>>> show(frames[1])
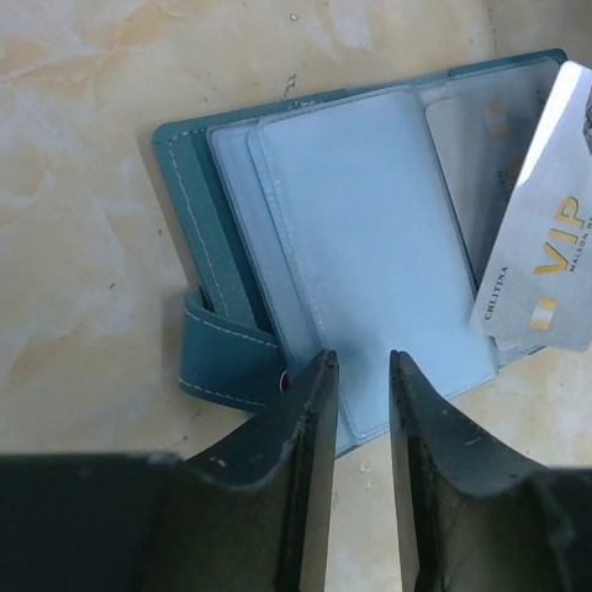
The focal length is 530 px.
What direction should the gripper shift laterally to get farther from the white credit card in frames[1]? left
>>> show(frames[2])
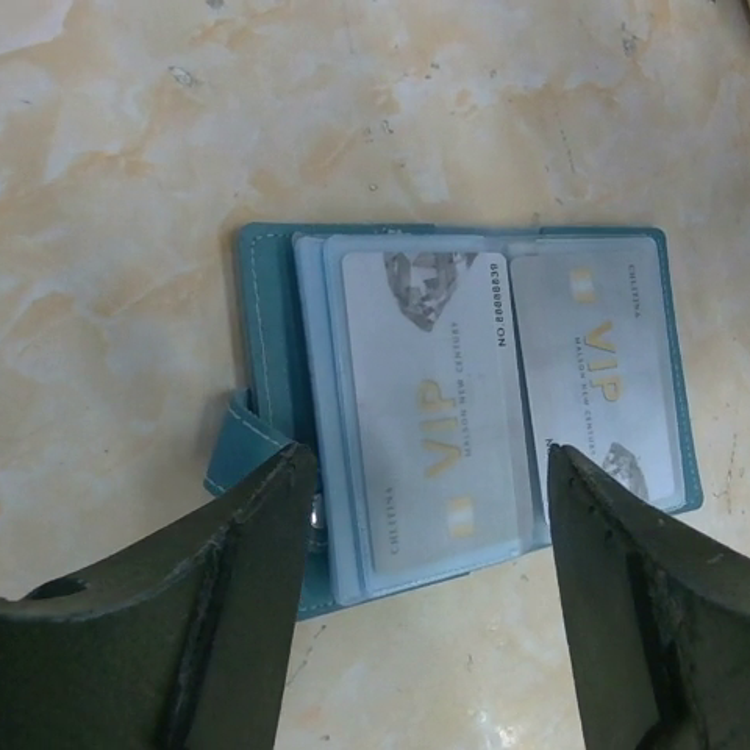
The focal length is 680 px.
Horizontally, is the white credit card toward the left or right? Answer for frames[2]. right
